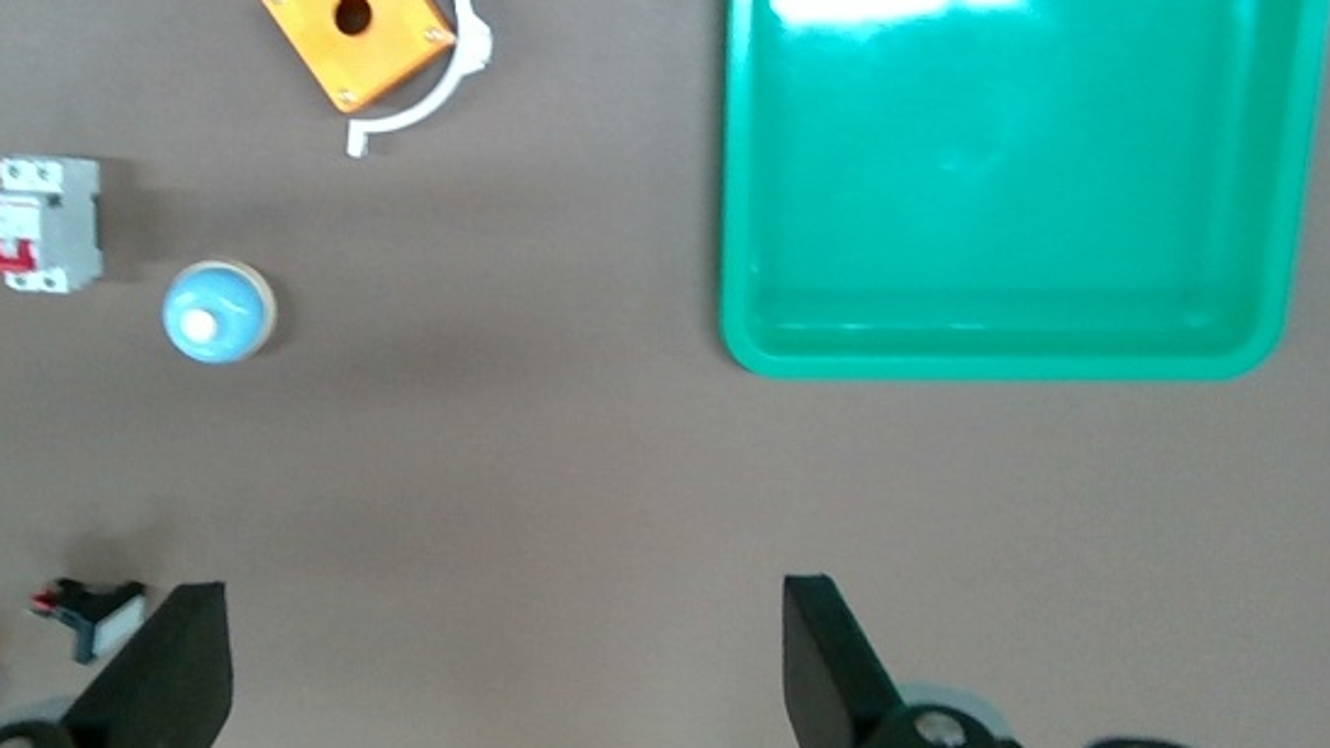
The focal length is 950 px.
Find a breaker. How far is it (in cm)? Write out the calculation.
Location: (40, 247)
Edge pixels: (38, 157), (38, 291)
Span in the image = 291 − 157 = 134 px
Real span ≈ 7.8 cm
Distance = focal length × real span ÷ span in the image = 950 × 7.8 ÷ 134 = 55.3 cm
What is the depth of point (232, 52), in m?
0.569
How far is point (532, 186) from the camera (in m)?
0.578
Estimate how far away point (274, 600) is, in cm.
63.8
